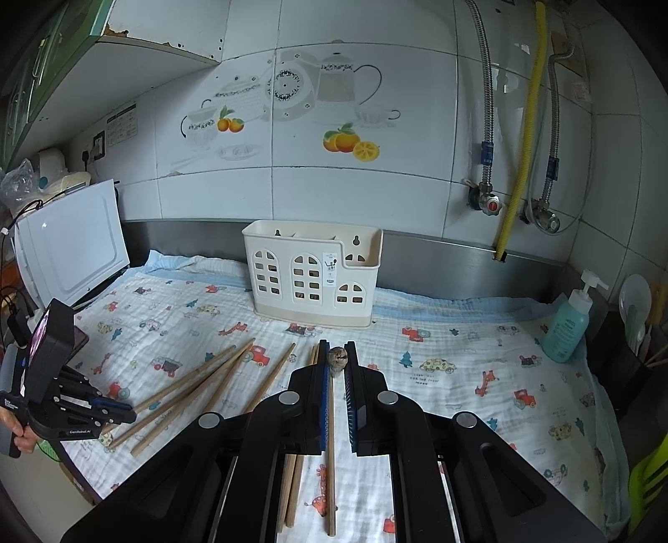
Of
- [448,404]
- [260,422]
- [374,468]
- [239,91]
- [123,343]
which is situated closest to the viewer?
[260,422]

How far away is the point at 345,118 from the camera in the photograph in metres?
0.379

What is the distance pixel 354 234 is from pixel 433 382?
0.772ft

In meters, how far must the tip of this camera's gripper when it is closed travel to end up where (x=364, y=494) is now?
0.166

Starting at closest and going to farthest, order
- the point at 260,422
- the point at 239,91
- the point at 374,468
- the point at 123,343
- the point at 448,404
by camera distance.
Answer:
the point at 260,422 → the point at 374,468 → the point at 448,404 → the point at 123,343 → the point at 239,91

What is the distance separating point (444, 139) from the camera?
36.2 centimetres

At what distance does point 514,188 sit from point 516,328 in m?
0.260

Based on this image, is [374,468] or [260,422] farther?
[374,468]

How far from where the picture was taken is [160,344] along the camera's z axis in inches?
12.82

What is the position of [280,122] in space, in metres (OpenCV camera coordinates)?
(-0.097, -0.298, 0.399)

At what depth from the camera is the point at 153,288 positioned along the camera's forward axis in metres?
0.457

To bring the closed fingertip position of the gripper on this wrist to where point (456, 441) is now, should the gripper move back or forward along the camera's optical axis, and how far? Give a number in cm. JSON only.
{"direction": "back", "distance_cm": 7.4}

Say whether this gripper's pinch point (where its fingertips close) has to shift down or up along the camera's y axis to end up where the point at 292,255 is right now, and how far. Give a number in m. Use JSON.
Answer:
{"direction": "up", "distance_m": 0.074}

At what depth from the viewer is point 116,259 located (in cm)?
49.3

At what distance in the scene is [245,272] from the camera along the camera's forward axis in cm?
50.5

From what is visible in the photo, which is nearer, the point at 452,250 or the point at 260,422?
the point at 260,422

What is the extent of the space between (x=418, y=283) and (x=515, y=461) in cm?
44.8

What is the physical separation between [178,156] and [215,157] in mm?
112

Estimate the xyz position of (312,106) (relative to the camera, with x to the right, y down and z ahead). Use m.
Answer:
(-0.037, -0.314, 0.376)

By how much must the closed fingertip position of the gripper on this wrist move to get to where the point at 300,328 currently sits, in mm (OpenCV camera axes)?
(-51, 30, 257)

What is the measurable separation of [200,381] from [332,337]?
0.646 feet

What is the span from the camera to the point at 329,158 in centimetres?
42.1

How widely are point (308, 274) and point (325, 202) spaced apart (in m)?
0.179

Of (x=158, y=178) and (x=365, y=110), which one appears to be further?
(x=158, y=178)

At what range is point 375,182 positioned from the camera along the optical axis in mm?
427

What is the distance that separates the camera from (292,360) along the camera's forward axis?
12.86 inches

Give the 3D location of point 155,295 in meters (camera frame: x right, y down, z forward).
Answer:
(-0.368, 0.022, 0.442)
